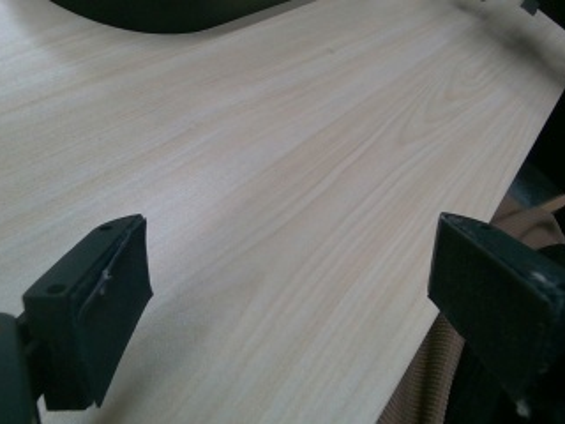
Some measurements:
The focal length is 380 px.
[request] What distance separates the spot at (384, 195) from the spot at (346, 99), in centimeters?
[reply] 7.1 centimeters
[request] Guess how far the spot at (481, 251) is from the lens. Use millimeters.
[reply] 82 millimeters
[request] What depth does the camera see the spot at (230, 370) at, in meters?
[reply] 0.138 meters
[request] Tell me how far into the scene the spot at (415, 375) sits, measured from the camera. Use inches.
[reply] 9.0 inches
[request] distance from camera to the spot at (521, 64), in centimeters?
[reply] 39.2 centimeters
